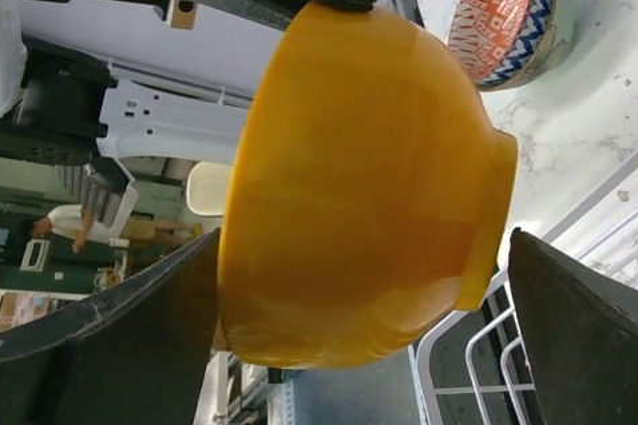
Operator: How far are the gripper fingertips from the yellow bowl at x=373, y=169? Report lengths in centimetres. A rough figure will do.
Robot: 4 cm
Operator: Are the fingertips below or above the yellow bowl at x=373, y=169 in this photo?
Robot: below
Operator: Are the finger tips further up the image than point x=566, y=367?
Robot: yes
